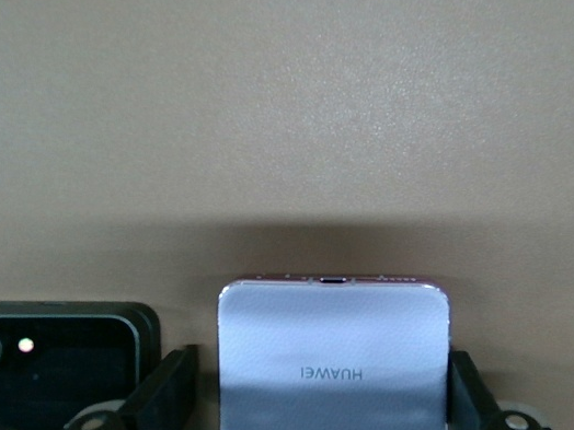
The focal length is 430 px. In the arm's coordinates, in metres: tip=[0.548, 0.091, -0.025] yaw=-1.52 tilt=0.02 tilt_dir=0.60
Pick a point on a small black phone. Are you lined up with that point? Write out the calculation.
Small black phone: pixel (66, 357)
Where the gripper would land: (319, 360)
Offset right in the image ≈ -0.080 m
Offset up in the image ≈ 0.014 m
Image right, in the arm's axes = (cos(yaw), sin(yaw)) = (cos(-1.52), sin(-1.52)) = (0.051, -0.999)
Image up, in the arm's axes = (-sin(yaw), cos(yaw)) = (0.999, 0.051)
Move = offset right × image right + offset up × image up = -0.080 × (0.051, -0.999) + 0.014 × (0.999, 0.051) = (0.010, 0.081) m
Goal = tip + move = (0.548, 0.091) + (0.010, 0.081) = (0.558, 0.172) m
Distance to move = √(0.010² + 0.081²) = 0.082 m
Lined up (within 0.02 m)? 0.082 ≥ 0.02, so no
